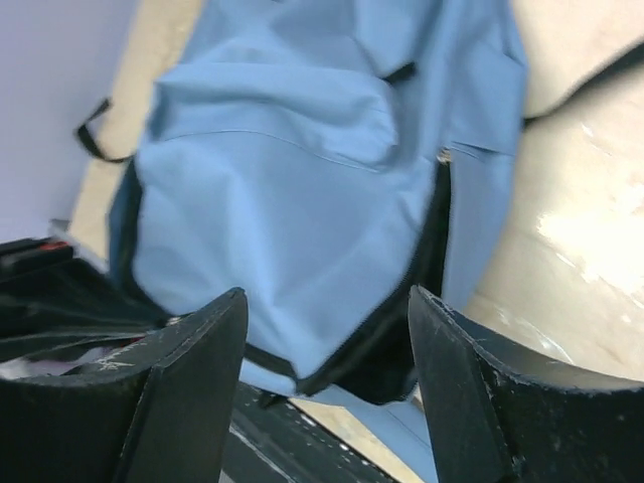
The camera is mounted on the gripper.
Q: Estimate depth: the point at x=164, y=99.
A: 0.325 m
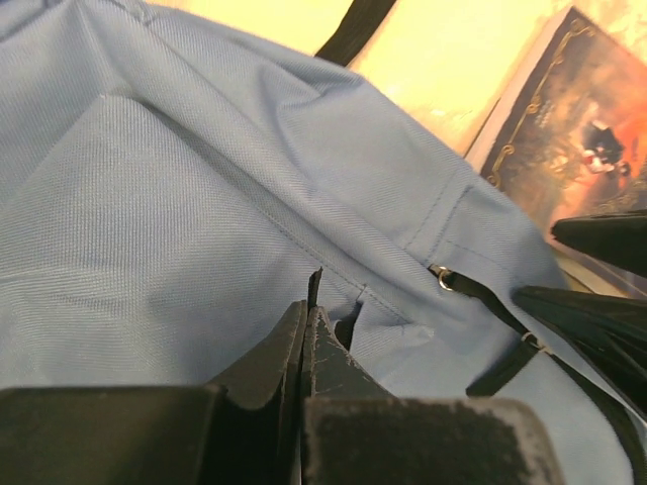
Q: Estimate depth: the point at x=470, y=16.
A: 0.265 m
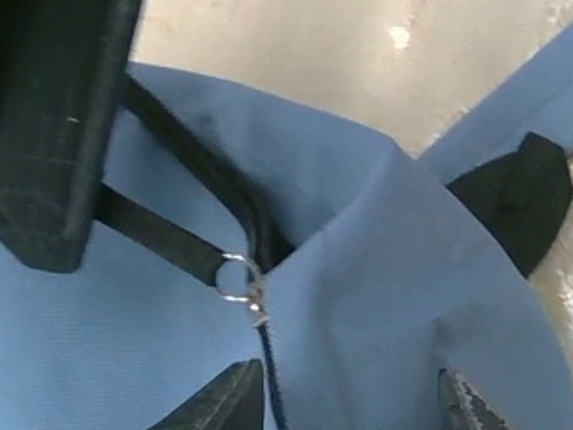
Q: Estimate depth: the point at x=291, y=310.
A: 0.169 m
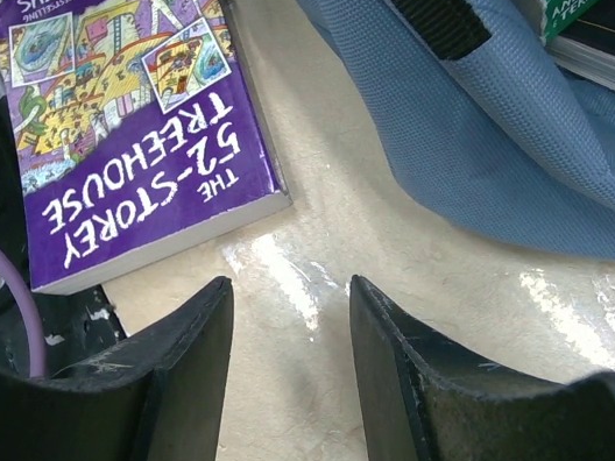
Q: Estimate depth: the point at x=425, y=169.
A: 0.155 m
